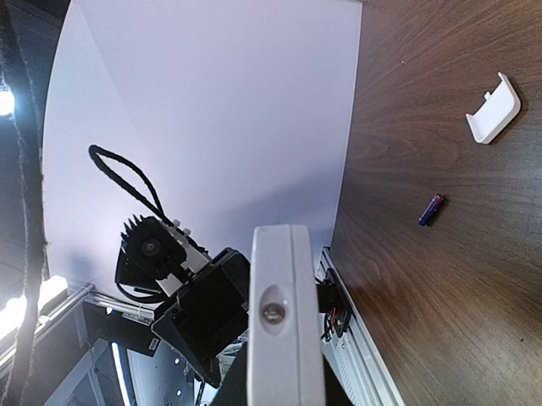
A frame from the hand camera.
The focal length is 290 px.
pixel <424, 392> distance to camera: 21.6 centimeters
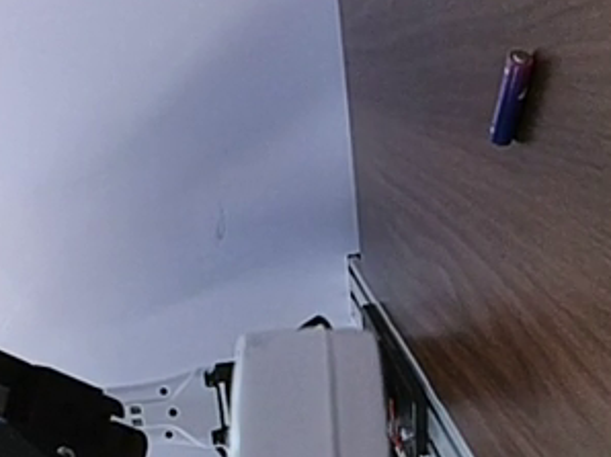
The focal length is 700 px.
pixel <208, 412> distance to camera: 52.7 centimeters
